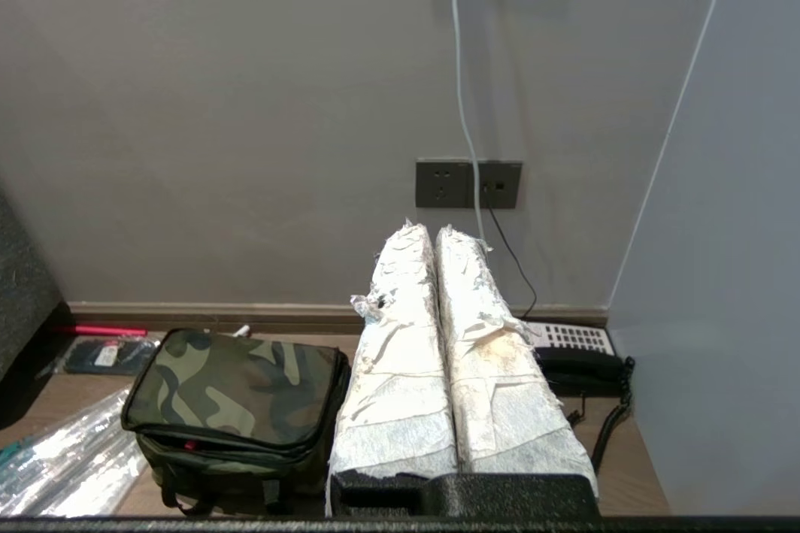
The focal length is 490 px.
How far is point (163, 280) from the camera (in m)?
1.007
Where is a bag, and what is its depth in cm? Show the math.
Position in the image: (238, 386)
Edges: (220, 504), (242, 336)
Size in the image = sqrt((242 - 220)^2 + (504 - 336)^2) = 169 px
Actual size: about 27.0 cm
Depth = focal length * actual size / size in the image = 490 * 27.0 / 169 = 78.3 cm
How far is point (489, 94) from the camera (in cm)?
73.6
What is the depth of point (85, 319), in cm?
107.8
